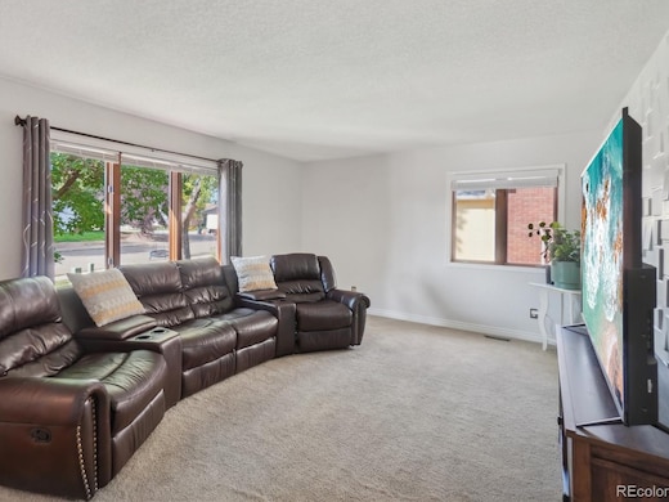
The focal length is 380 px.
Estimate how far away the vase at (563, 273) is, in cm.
368.8
